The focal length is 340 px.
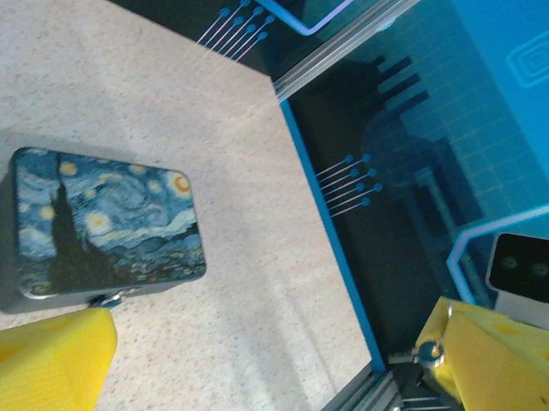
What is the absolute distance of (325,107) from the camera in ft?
2.73

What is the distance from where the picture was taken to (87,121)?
0.41m

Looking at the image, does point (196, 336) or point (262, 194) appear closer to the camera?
point (196, 336)

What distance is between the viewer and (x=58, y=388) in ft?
0.24

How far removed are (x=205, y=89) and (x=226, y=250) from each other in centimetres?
31.6

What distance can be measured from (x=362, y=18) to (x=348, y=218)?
453 millimetres

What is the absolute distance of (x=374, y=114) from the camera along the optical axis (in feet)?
2.47

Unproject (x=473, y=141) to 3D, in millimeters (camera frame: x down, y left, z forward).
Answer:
(-121, -382, 633)

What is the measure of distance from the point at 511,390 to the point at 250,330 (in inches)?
17.41

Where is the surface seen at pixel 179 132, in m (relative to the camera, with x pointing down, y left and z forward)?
(-0.116, 0.150, 0.529)

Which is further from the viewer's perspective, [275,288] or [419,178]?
[419,178]

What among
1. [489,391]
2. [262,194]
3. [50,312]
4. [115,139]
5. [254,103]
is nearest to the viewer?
[489,391]

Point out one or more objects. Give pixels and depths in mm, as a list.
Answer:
- padlock (110, 299): 315 mm
- tin (103, 227): 299 mm

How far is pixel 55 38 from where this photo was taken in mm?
426

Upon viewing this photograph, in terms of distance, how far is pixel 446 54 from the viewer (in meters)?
0.66

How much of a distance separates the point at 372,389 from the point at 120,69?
72.5 centimetres

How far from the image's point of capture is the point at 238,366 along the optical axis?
1.437ft

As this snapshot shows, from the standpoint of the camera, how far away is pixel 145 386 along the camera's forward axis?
343mm
